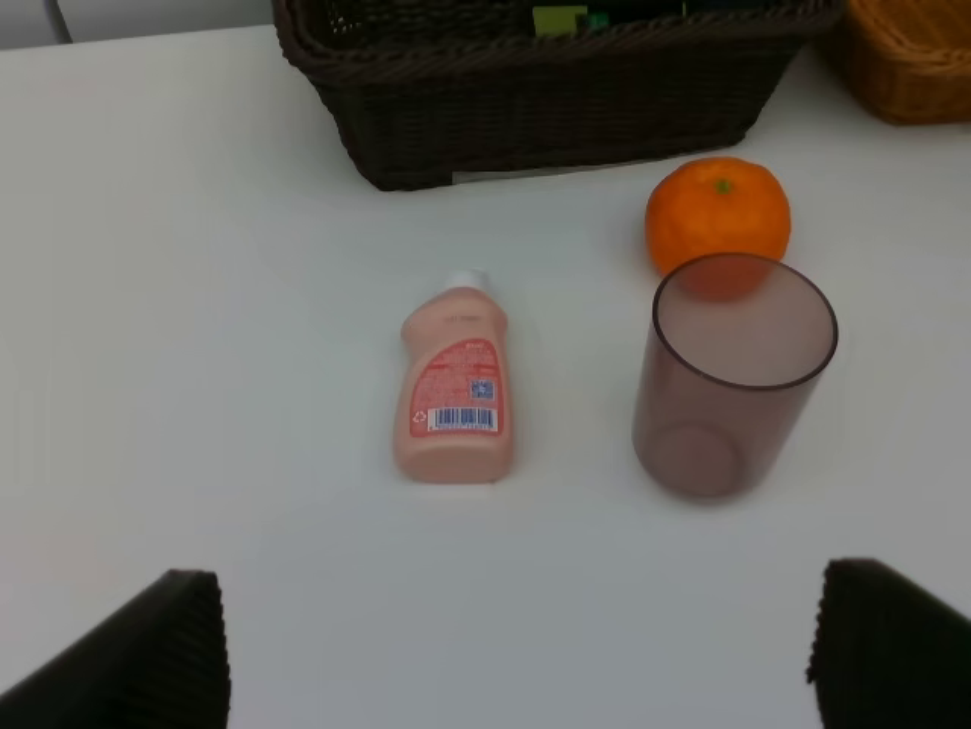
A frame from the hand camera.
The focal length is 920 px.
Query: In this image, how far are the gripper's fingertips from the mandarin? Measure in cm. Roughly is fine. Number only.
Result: 37
